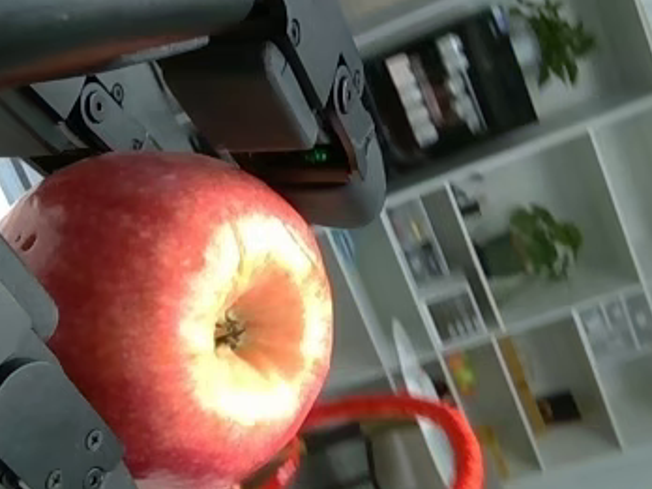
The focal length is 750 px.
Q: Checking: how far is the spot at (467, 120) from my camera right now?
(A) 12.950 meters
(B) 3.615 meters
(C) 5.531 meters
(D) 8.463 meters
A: (B) 3.615 meters
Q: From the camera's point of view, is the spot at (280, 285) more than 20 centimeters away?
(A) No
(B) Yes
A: (A) No
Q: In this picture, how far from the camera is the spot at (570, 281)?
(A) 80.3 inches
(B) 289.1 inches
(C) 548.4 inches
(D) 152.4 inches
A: (D) 152.4 inches
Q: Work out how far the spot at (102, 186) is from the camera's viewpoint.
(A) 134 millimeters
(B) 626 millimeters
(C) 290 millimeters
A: (A) 134 millimeters
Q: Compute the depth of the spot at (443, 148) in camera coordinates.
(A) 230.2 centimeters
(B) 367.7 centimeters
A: (B) 367.7 centimeters
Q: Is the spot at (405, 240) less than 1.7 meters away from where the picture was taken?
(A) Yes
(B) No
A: (B) No
